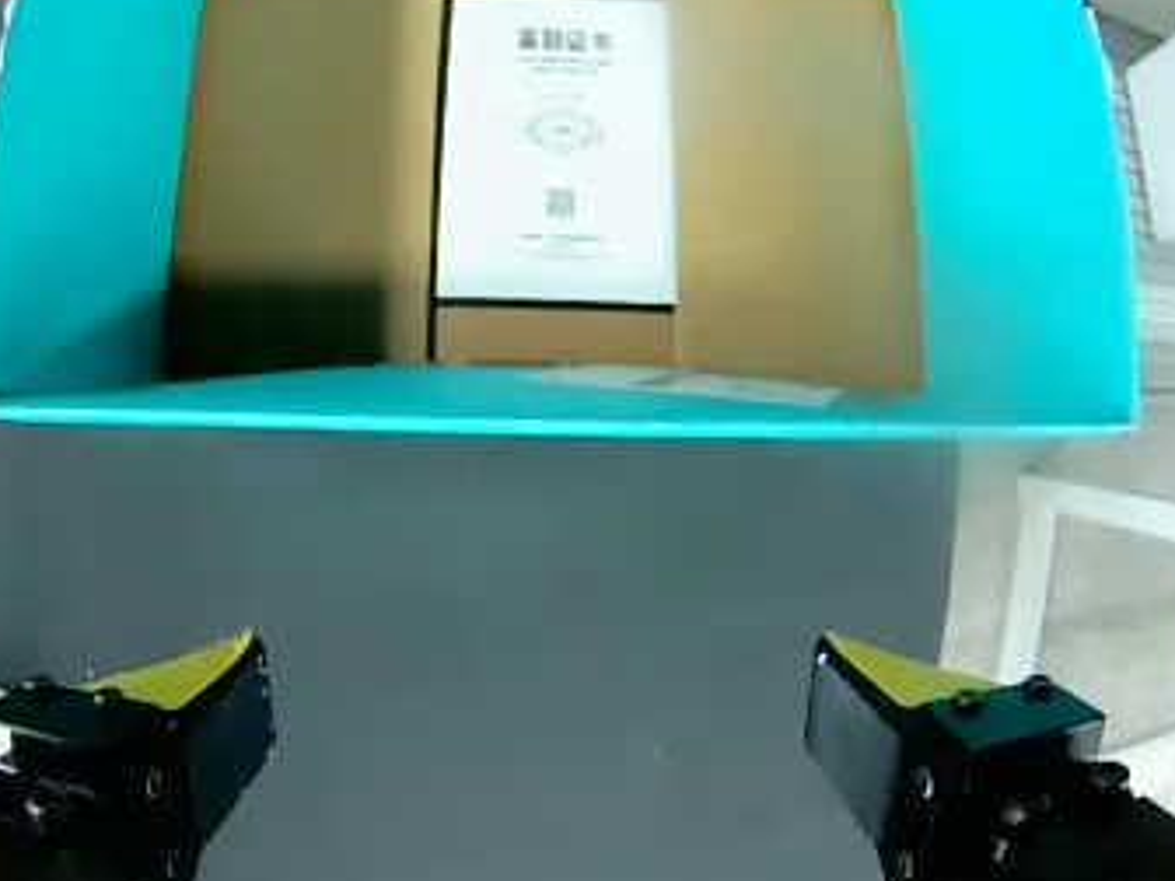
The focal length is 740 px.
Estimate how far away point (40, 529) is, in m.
0.347
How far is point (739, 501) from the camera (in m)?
0.353
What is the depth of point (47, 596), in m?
0.347
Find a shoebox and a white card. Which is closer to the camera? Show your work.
Shoebox: at (110, 19), depth ~ 25.0 cm
White card: at (557, 148), depth ~ 34.7 cm
Comparison: 25.0 < 34.7
Closer: shoebox
